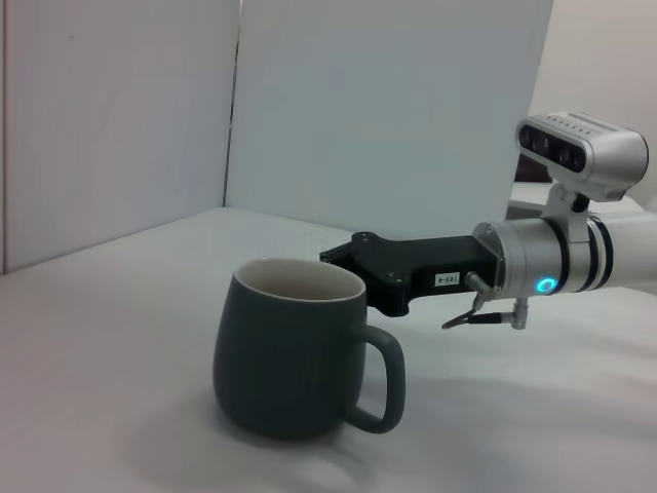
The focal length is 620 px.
<question>Pixel x=164, y=120 — depth? In m, please. Digits only.</question>
<answer>0.735</answer>
<question>Does pixel x=519, y=96 fall at a range of less than 1 meter from the camera? (Y/N)</question>
<answer>Y.</answer>
<question>Which is nearer in depth, pixel x=623, y=394 or pixel x=265, y=44?</question>
<answer>pixel x=623, y=394</answer>
<question>Give the depth of pixel x=113, y=150 relative to the camera. In m, please. Digits only.</question>
<answer>0.658</answer>
<question>Camera-to-pixel x=312, y=374 range? In m, please. Digits only.</question>
<answer>0.345</answer>
<question>what is distance of pixel x=73, y=20 to the camera
In m, please. Digits only.</question>
<answer>0.564</answer>
